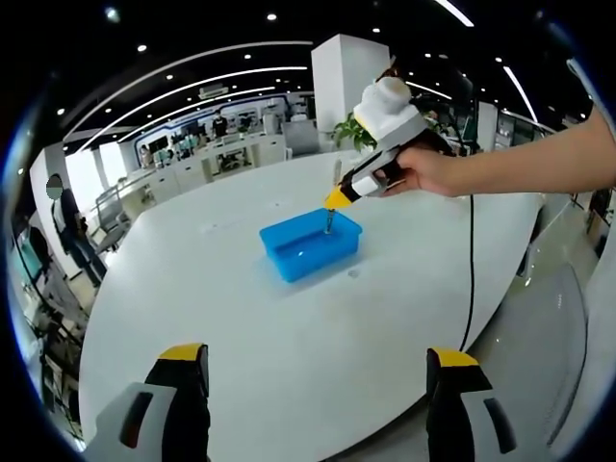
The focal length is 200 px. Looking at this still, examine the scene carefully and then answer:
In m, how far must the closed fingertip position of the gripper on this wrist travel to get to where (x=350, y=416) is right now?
0.153

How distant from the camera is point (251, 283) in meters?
0.361

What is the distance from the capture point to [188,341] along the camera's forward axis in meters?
0.262

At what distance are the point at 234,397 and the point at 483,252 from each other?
0.560 metres

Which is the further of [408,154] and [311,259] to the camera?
[311,259]

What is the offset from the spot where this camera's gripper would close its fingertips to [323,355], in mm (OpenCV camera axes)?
(2, 84, 131)

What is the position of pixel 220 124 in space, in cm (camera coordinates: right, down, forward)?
(-217.1, -274.4, 348.8)

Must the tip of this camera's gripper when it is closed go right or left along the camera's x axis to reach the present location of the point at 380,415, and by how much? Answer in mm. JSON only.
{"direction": "right", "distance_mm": 68}

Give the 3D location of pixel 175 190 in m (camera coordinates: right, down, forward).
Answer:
(-1.723, -0.709, 1.923)

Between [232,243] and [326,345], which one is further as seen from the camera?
[232,243]

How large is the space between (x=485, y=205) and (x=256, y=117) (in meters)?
4.915

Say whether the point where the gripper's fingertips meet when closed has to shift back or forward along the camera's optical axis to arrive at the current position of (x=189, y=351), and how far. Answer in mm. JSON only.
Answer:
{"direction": "back", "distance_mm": 35}

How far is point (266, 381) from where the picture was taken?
21.8cm

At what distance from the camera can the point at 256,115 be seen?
3.891m

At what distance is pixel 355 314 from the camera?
0.969ft

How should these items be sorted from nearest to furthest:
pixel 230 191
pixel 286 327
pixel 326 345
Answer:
pixel 326 345 < pixel 286 327 < pixel 230 191

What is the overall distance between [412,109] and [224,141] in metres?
3.706

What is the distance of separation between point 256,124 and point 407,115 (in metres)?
4.898

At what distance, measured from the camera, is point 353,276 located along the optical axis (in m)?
0.357

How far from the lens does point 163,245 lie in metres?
0.498

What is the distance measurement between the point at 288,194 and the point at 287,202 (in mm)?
60

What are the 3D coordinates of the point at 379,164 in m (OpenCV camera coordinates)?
(0.073, -0.103, 0.224)

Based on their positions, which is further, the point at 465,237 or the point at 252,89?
the point at 252,89

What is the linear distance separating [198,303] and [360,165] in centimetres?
37.1

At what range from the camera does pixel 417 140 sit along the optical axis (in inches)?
8.11

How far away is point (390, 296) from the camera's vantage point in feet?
1.030

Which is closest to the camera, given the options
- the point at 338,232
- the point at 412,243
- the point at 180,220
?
the point at 412,243
